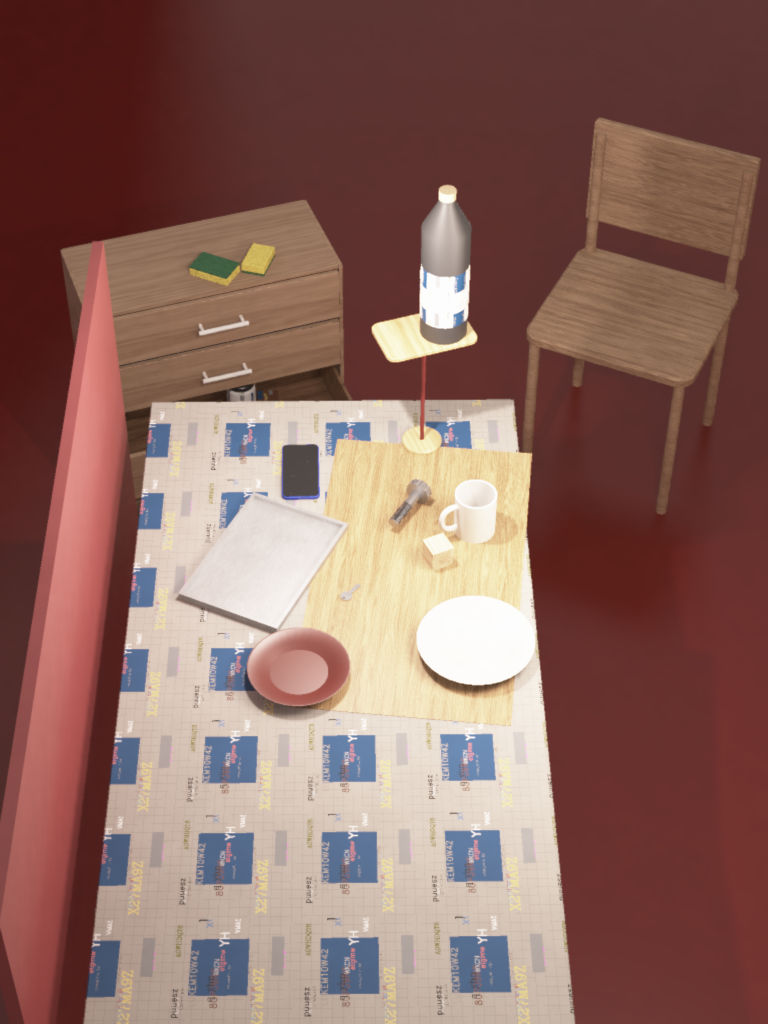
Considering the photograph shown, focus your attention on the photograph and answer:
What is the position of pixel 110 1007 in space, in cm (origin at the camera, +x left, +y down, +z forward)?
(40.5, 73.3, 277.9)

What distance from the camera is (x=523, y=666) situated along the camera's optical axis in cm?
322.7

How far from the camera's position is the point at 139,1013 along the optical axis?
2.772 meters

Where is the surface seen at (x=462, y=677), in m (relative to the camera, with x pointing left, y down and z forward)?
(-0.134, 0.283, 3.217)

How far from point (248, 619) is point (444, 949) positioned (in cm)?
74.3

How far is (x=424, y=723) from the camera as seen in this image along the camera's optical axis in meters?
3.165

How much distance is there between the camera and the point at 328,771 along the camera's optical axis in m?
3.092

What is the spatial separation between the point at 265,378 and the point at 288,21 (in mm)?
2518

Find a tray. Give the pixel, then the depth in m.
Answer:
[264,562], 3.427 m

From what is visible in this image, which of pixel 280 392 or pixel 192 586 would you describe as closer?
pixel 192 586

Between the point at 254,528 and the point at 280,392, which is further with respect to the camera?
the point at 280,392

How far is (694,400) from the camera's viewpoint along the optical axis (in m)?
5.195

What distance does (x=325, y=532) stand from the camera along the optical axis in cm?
348.3

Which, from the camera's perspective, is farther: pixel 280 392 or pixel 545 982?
pixel 280 392

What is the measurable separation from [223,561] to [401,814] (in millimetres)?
648

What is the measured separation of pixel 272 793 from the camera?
3.060m

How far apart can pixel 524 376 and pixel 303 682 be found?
221.7 centimetres

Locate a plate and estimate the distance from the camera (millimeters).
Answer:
(298, 666), 3248 millimeters

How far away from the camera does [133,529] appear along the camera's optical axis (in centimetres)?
391.2
